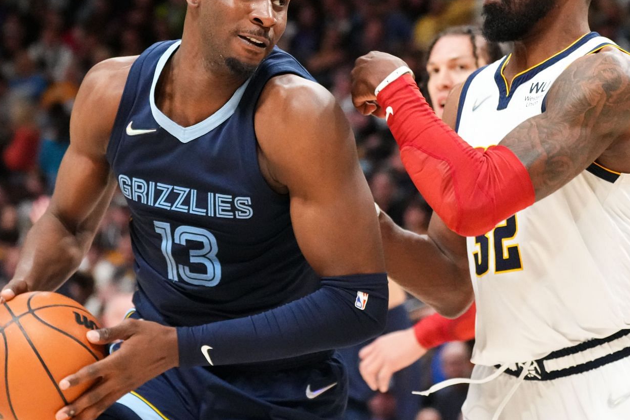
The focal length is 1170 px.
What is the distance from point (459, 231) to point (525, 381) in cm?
61

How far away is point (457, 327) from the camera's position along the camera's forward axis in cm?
445

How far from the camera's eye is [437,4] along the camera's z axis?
48.8 feet

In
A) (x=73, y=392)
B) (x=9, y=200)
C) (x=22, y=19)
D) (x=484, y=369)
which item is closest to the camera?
(x=73, y=392)

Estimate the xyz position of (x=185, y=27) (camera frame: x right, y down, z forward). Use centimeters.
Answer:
(-41, -58, 373)

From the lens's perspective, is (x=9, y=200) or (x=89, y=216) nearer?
(x=89, y=216)

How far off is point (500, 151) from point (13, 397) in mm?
1525

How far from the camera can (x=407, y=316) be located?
5.46 metres

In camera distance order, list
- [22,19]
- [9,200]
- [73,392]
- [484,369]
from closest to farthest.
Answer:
1. [73,392]
2. [484,369]
3. [9,200]
4. [22,19]

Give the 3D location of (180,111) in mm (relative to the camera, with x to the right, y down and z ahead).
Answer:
(-408, -300, 3554)

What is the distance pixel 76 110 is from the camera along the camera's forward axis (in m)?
3.77

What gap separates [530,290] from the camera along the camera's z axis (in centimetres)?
356

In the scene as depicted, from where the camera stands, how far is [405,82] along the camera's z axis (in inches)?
141

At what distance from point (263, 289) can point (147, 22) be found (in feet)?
44.0

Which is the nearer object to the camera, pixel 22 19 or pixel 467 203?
pixel 467 203

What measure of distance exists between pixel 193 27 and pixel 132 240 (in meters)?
0.71

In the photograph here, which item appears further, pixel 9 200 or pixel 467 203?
pixel 9 200

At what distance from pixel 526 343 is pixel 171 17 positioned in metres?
13.3

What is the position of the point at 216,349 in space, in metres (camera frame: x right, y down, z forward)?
(-0.28, 0.39, 3.29)

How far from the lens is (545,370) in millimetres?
3600

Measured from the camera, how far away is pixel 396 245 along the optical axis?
3964mm

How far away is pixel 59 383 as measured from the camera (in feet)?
10.5

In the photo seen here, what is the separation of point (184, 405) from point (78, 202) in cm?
79
